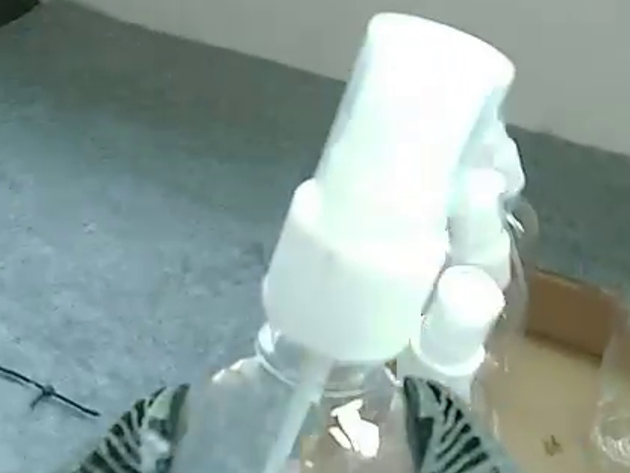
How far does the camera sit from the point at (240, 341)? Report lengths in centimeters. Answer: 36.1 centimeters
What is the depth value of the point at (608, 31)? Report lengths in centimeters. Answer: 39.6 centimeters
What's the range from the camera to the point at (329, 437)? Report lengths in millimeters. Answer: 103 millimeters
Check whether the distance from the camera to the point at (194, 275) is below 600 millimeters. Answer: Yes
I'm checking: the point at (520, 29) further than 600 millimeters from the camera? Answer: No
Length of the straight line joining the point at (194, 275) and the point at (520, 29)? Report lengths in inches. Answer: 9.8 inches
